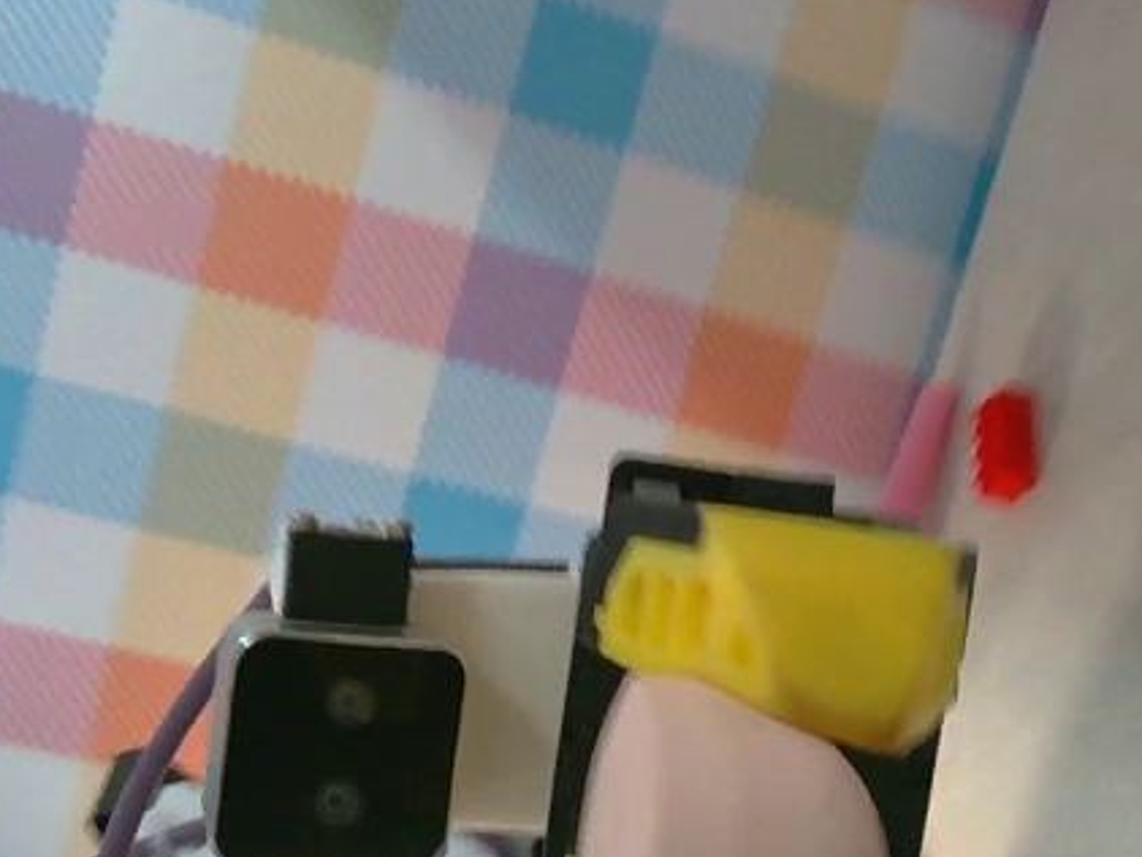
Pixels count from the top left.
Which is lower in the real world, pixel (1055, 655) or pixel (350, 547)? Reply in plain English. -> It's pixel (1055, 655).
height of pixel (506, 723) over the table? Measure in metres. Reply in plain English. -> It's 0.308m up.
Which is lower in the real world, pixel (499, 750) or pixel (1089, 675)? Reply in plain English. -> Pixel (1089, 675) is lower.
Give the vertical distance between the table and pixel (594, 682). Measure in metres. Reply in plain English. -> It's 0.297m up.
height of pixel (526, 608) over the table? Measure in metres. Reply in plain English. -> Its height is 0.310m.
